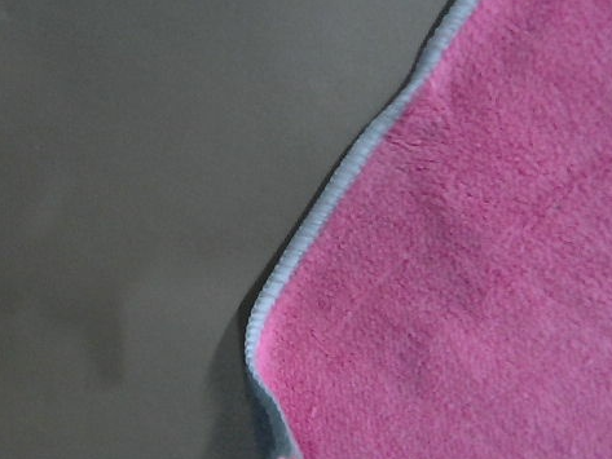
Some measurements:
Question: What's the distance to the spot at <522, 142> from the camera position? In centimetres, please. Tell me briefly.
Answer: From where the picture was taken, the spot at <522, 142> is about 19.5 centimetres away.

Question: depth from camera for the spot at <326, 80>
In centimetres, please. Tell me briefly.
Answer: The spot at <326, 80> sits 19.4 centimetres from the camera.

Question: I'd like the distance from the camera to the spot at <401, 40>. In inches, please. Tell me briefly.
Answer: The spot at <401, 40> appears at a camera distance of 7.7 inches.

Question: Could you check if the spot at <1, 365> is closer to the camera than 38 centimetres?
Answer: yes

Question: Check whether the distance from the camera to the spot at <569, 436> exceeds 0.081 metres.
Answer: yes

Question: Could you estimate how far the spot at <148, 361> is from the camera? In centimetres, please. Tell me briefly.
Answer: The range from the camera to the spot at <148, 361> is 19.8 centimetres.

